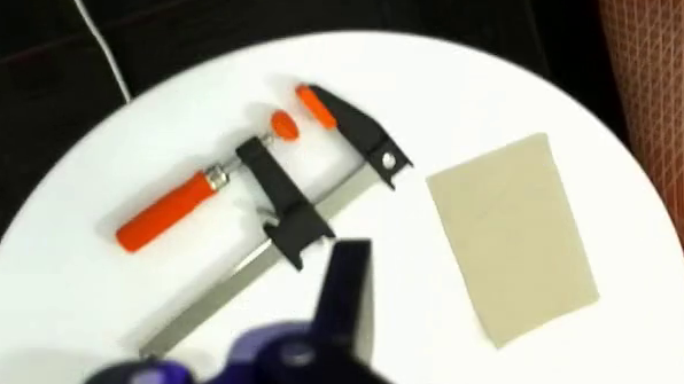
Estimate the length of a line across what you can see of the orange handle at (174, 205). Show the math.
True span ≈ 7.6 cm
Endpoints: (121, 244), (208, 182)
Span in pixels = √((208 - 121)² + (244 - 182)²) = 107 px
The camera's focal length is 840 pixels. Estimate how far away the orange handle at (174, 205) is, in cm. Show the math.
Depth = focal length · true span / span in pixels = 840 · 7.6 / 107 = 59.7 cm
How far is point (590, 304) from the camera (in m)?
0.73
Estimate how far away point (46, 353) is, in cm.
63.0
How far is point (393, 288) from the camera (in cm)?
68.3
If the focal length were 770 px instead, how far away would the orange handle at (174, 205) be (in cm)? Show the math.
Depth = focal length · true span / span in pixels = 770 · 7.6 / 107 = 54.7 cm
